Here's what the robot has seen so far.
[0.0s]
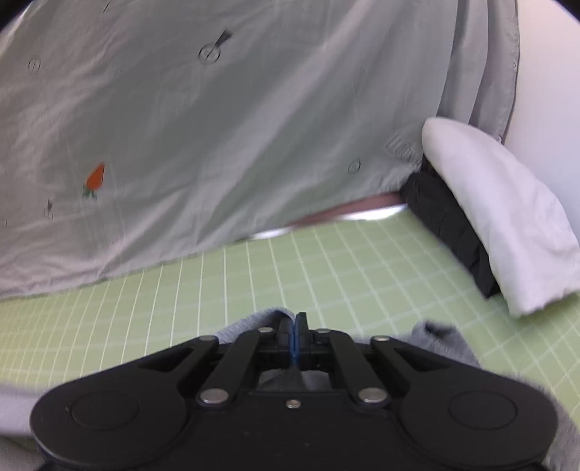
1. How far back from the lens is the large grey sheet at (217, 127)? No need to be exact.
Around 35cm.
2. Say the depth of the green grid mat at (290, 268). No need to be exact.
Around 39cm.
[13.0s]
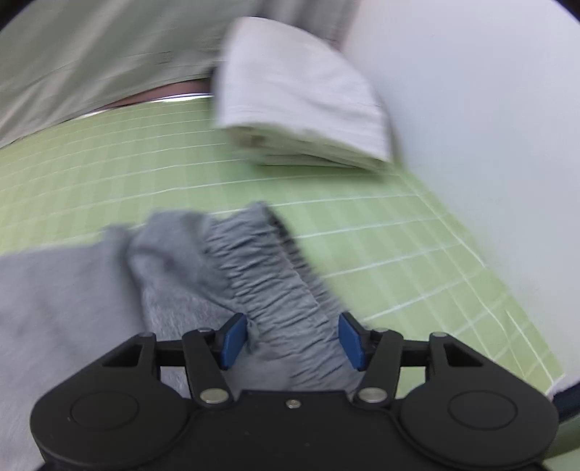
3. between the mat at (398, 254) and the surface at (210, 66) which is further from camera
The surface at (210, 66).
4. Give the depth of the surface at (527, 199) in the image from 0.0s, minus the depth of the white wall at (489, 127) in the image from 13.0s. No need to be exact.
6cm.
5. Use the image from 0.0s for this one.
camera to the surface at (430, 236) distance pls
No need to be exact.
Around 42cm.
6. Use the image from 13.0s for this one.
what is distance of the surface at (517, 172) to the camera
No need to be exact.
Around 22cm.
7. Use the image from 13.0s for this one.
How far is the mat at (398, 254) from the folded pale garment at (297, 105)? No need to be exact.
Around 19cm.
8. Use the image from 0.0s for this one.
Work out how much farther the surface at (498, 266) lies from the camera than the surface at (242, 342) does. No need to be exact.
Around 17cm.
